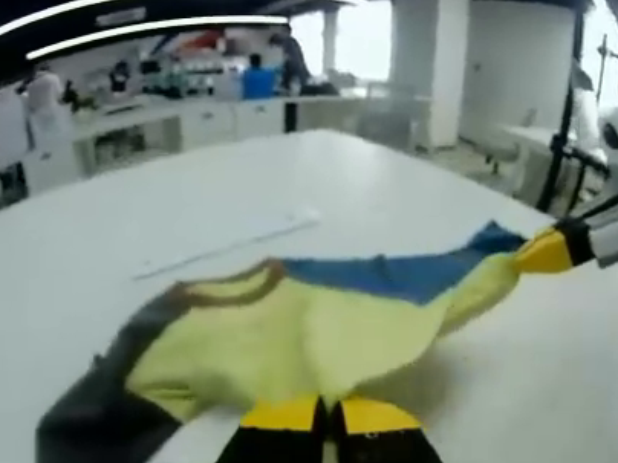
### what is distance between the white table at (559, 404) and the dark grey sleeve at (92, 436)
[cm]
40.7 centimeters.

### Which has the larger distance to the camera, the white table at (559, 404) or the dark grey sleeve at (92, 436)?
The white table.

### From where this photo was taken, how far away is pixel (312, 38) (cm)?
536.1 centimeters.

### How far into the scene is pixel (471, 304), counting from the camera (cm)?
19.8 centimeters.

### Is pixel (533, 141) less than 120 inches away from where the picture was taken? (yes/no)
Yes.

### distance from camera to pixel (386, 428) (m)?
0.079 meters.

